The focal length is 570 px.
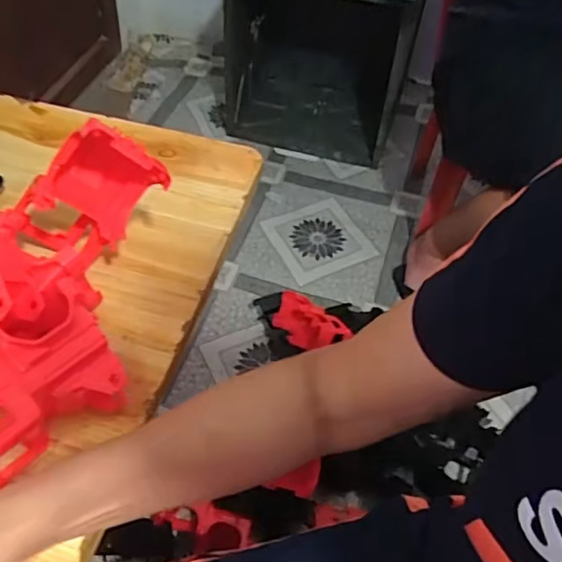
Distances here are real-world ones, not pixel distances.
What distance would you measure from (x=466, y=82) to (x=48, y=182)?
0.935m

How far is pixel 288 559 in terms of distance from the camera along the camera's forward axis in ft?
1.814

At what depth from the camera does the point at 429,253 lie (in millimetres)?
1265

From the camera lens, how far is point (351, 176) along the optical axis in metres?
1.597

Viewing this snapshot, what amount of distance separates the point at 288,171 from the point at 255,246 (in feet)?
1.019

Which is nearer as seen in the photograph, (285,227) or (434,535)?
(434,535)

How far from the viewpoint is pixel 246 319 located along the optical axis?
1.207 metres

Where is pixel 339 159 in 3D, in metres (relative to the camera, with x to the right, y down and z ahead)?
(0.150, -0.327, 1.638)

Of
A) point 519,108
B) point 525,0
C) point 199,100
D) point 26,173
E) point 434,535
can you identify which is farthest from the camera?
point 199,100

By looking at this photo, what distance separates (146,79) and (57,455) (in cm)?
157.1

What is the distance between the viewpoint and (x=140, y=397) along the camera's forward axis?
0.440m

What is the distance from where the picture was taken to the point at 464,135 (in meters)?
1.230

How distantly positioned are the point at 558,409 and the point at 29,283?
1.170 ft

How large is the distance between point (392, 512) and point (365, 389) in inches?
11.00

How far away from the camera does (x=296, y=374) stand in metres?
0.384

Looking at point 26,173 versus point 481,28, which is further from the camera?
point 481,28

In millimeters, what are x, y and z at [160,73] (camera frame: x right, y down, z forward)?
(-378, -632, 1777)

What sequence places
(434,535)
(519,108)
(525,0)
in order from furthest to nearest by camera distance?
1. (519,108)
2. (525,0)
3. (434,535)

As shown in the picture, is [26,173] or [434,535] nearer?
[434,535]

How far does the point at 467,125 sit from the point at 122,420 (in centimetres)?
101.0

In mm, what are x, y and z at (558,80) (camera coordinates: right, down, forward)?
(504, -365, 1182)

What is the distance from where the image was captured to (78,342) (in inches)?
15.51

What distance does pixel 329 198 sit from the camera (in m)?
1.504
